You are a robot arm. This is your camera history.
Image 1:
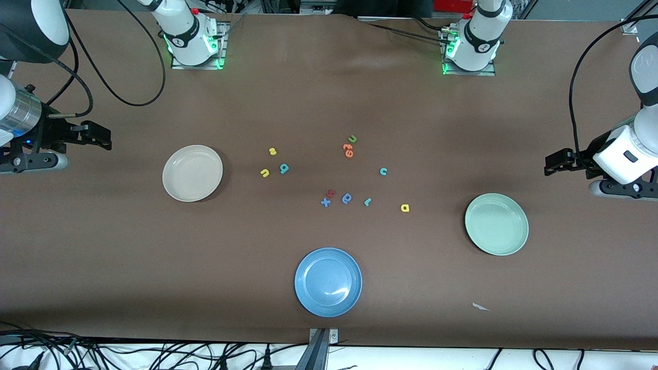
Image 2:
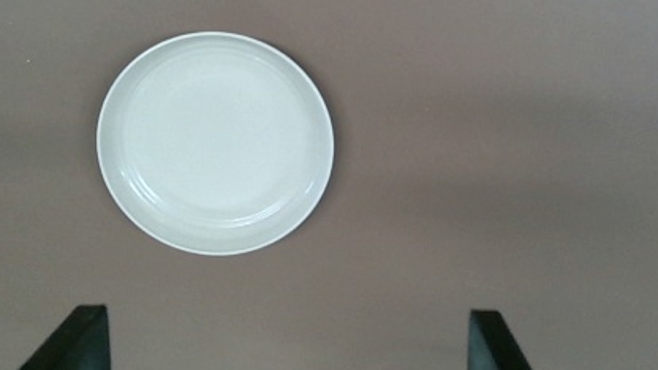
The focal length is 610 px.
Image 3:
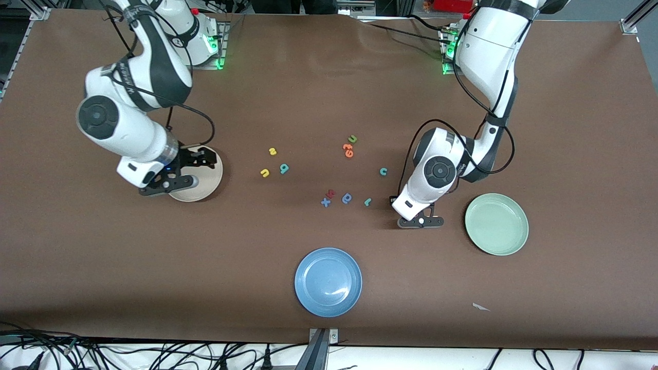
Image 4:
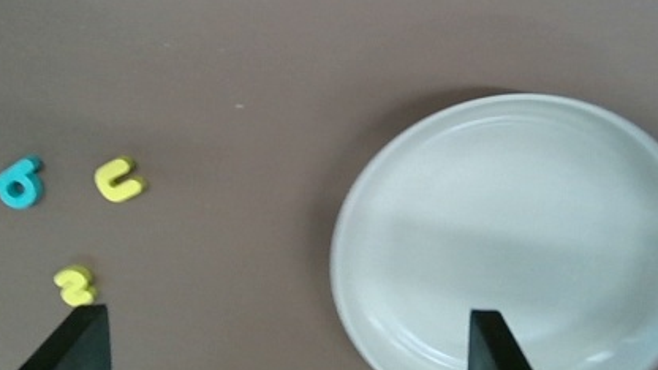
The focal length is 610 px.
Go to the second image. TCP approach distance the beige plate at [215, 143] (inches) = 14.8
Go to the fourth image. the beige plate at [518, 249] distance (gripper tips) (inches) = 8.9
